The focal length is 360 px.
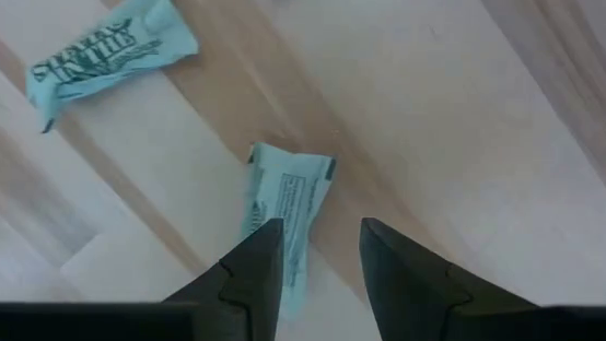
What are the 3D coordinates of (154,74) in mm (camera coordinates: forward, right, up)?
(117, -50, 32)

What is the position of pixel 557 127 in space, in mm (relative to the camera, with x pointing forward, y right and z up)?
(117, 82, 14)

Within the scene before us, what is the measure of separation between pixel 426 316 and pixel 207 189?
85 mm

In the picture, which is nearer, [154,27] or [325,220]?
[154,27]

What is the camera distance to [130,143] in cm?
12.3

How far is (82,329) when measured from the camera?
0.035m

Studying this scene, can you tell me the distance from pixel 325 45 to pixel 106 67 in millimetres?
68

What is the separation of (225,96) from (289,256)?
2.33 inches

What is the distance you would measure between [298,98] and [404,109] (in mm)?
35

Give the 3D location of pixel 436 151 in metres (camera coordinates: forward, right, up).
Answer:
(0.120, 0.045, 0.006)

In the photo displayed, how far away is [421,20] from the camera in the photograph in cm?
11.0

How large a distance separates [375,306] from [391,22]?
0.274 ft

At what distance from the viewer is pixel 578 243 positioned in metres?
0.127

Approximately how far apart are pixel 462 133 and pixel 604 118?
44 mm

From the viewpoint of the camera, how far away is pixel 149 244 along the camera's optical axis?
0.133 m

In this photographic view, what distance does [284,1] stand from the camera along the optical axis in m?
0.110

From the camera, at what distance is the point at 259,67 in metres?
0.115

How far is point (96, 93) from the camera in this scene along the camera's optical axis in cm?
11.9

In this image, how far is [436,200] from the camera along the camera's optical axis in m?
0.125
